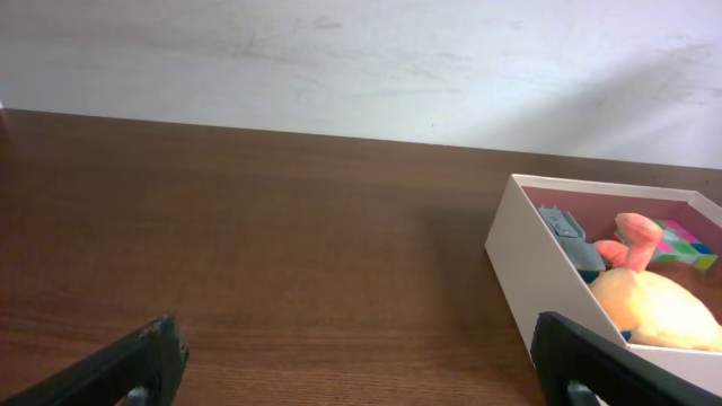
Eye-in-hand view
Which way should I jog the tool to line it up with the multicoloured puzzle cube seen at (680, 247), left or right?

Right

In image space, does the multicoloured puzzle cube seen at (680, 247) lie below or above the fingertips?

Above

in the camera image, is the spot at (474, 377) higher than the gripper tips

No

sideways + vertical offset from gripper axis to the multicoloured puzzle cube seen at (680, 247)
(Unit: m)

0.297 m right, 0.113 m down

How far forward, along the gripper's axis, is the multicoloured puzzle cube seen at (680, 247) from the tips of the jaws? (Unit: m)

0.216 m

